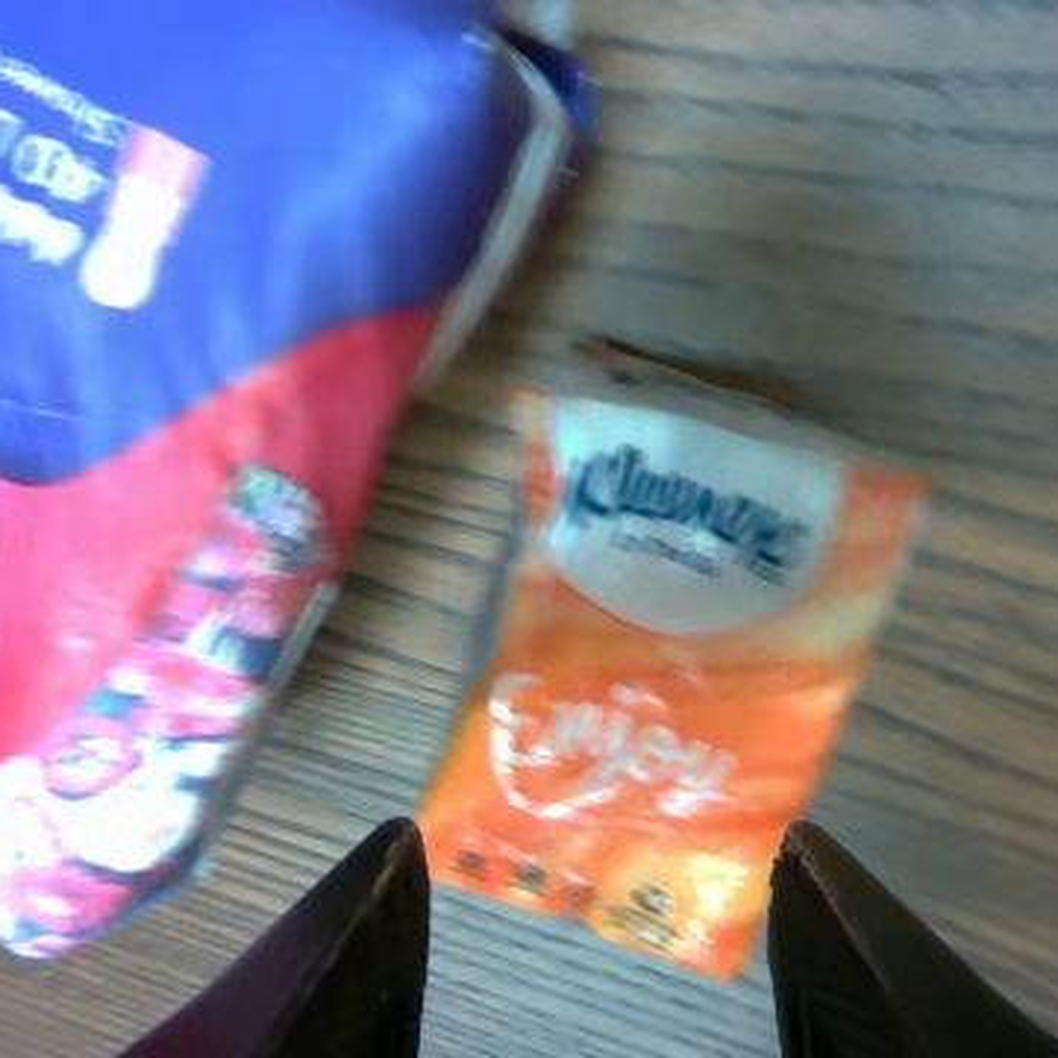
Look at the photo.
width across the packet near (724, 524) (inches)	1.7
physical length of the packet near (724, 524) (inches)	2.9
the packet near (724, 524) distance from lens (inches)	4.3
